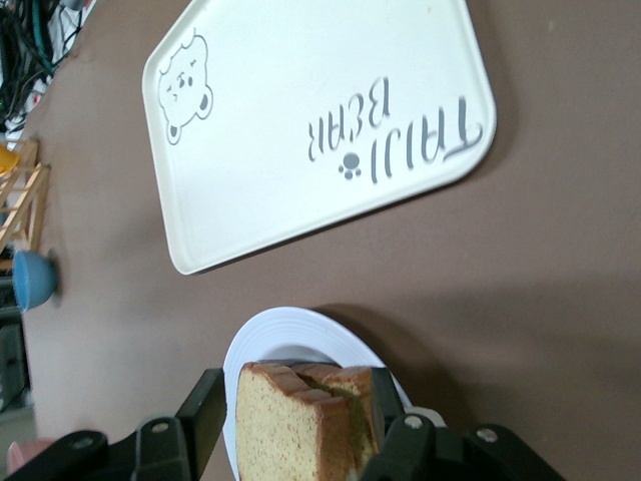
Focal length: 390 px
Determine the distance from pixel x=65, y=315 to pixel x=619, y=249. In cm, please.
96.0

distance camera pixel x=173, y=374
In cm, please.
49.9

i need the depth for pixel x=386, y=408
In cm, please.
12.3

